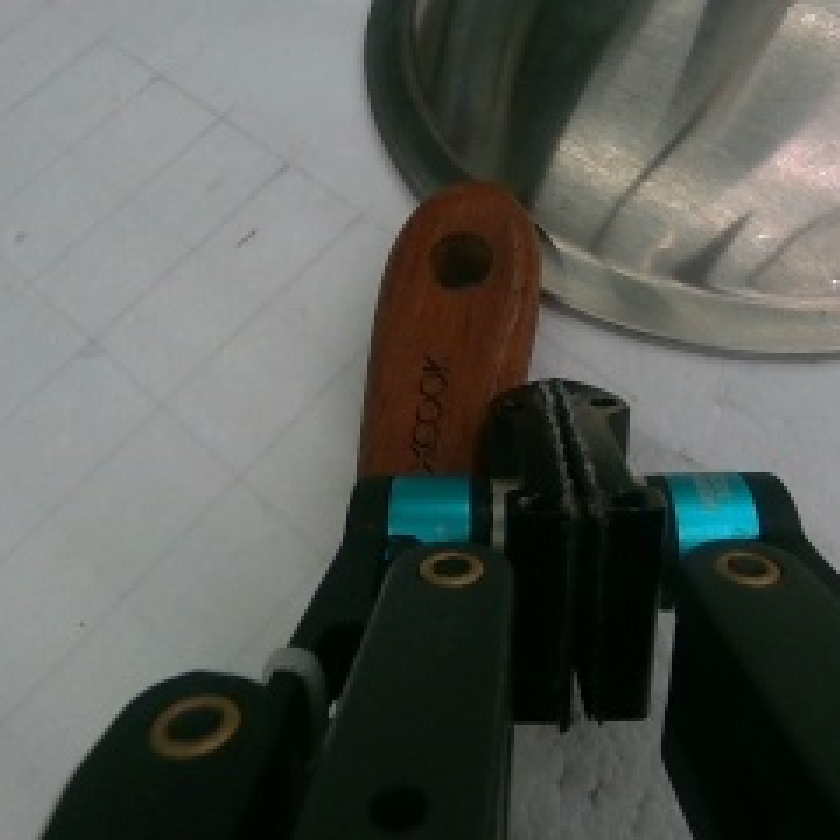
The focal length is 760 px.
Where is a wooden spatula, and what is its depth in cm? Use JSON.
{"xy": [439, 344], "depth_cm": 10.5}
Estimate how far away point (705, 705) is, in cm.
6.4
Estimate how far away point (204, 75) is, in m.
0.154
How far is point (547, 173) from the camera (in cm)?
13.2
